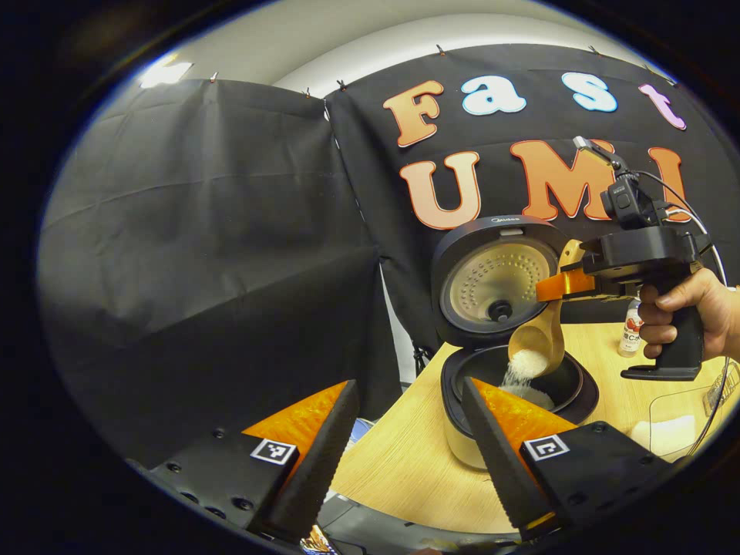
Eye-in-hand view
Prompt: distance camera the rice cooker seen at (x=461, y=446)
[cm]
Response: 25.3

Prompt: From the camera, how far is point (x=257, y=403)? [cm]
Response: 60.8

Prompt: Which is further off, point (x=539, y=192) or point (x=396, y=381)?
Response: point (x=396, y=381)

Prompt: How much farther off is point (x=558, y=230) than point (x=499, y=406)? [cm]
Response: 15.1

Prompt: distance from camera to point (x=372, y=102)? [cm]
Response: 86.7

Prompt: How far into the scene is point (x=477, y=184), counting from the camera? [cm]
Response: 72.3

